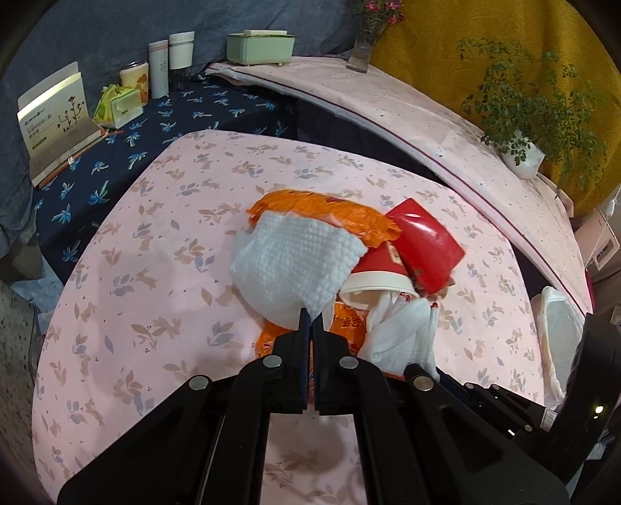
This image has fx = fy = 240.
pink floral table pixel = (x=148, y=272)
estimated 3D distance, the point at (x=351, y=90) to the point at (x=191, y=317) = 0.654 m
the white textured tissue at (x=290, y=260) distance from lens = 0.161 m
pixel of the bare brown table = not found
